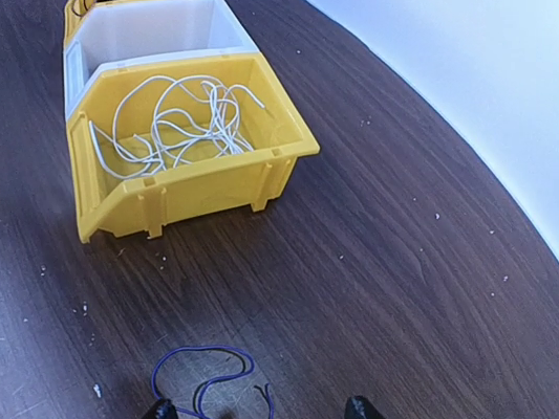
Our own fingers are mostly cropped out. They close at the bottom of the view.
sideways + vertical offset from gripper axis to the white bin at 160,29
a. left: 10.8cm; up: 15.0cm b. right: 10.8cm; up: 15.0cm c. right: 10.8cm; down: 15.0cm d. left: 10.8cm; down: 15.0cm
a
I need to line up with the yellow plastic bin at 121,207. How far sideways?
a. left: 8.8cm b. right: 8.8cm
a
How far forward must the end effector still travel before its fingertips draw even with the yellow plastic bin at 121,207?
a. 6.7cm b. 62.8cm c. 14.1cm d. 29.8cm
c
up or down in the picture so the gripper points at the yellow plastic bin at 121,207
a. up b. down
a
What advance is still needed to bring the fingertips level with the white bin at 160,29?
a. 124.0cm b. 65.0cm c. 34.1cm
c
